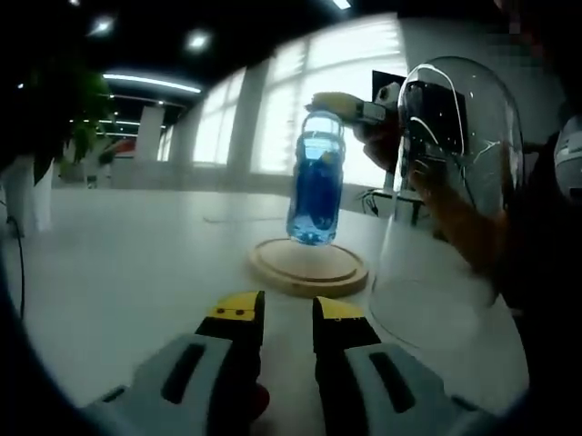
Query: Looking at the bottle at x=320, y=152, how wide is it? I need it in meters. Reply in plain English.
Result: The true width of the bottle at x=320, y=152 is 0.065 meters.
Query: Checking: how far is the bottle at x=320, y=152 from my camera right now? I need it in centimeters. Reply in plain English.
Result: The z-distance from the camera to the bottle at x=320, y=152 is 23.9 centimeters.
